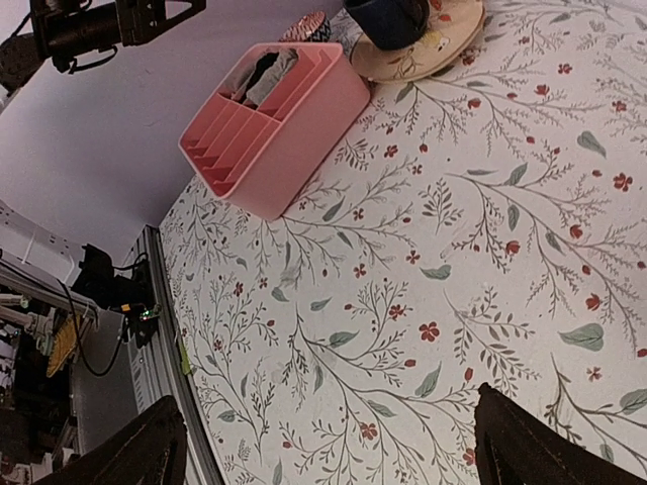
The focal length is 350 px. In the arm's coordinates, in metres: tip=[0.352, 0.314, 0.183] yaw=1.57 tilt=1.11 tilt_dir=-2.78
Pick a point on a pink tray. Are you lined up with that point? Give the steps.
Pink tray: at (310, 96)
Spot straight below the gripper: (468, 411)
Offset right in the picture ≈ -0.079 m
Offset up in the picture ≈ 0.321 m
Picture right, in the arm's axes = (cos(yaw), sin(yaw)) = (cos(1.57), sin(1.57)) = (0.001, 1.000)
Picture up, in the arm's axes = (-sin(yaw), cos(yaw)) = (-1.000, 0.001)
Move = offset right × picture right + offset up × picture up = -0.079 × (0.001, 1.000) + 0.321 × (-1.000, 0.001) = (-0.321, -0.079) m
New position = tip + move = (0.352, 0.314) + (-0.321, -0.079) = (0.031, 0.235) m
Distance to move = √((-0.321)² + (-0.079)²) = 0.331 m
Lined up (within 0.02 m)? 0.331 ≥ 0.02, so no
